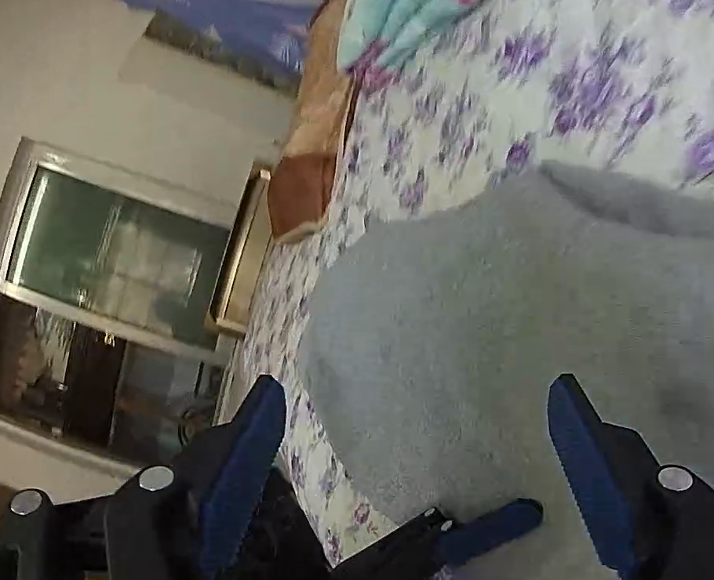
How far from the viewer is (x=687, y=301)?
5.34 inches

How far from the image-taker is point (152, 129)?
5.574 ft

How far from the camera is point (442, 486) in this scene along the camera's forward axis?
0.252 m

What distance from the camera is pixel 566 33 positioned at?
0.274 meters

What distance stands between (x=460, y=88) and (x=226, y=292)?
1.539 metres

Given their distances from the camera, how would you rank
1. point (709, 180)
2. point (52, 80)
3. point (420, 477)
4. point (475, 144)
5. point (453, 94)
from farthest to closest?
point (52, 80)
point (453, 94)
point (475, 144)
point (420, 477)
point (709, 180)

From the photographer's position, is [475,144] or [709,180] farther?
[475,144]

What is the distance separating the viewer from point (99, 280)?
5.914 feet

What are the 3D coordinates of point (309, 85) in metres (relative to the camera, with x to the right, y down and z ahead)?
(-0.101, -0.396, 0.884)

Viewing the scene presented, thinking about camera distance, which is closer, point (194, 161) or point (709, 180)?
point (709, 180)

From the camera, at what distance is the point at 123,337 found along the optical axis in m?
1.857

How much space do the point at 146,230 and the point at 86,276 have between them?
0.327 metres

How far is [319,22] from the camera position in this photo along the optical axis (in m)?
0.936

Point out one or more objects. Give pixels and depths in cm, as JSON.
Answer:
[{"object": "pants", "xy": [690, 352], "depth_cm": 13.1}]

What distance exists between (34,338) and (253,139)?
4.321ft

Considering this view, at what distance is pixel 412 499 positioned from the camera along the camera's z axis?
0.272m

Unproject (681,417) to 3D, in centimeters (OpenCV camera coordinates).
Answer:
(10.3, 4.4, 12.7)

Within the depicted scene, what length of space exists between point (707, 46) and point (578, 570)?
0.242m
